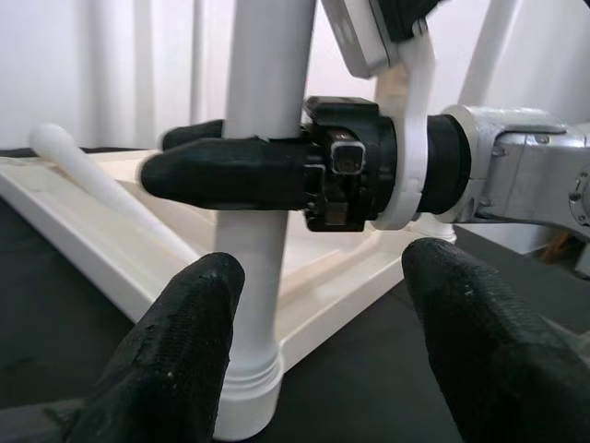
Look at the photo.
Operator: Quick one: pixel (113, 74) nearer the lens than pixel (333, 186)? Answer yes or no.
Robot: No.
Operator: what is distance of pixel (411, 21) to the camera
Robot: Around 122 millimetres.
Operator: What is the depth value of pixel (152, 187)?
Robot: Around 127 millimetres.
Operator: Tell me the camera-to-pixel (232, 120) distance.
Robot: Around 144 millimetres.
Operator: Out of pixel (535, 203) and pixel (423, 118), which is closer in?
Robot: Pixel (423, 118).
